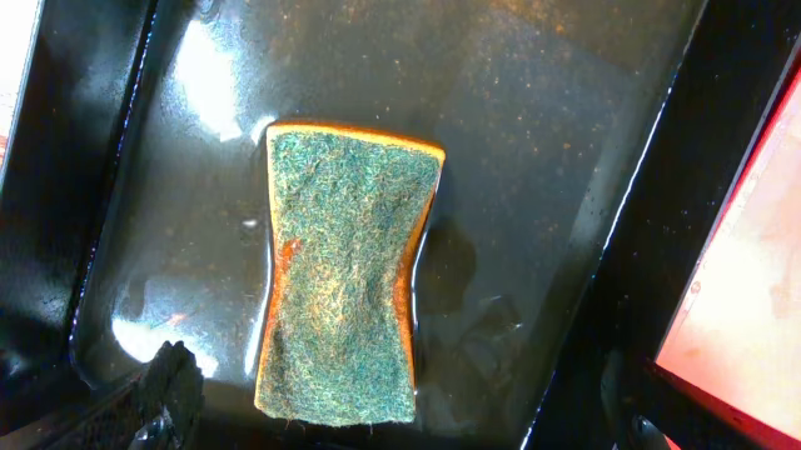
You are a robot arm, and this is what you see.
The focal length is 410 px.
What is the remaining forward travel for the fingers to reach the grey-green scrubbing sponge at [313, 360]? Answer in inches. That'd be 1 in.
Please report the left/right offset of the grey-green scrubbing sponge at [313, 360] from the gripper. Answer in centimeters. 3 cm left, approximately.
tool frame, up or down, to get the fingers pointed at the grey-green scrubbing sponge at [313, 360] The gripper should go down.
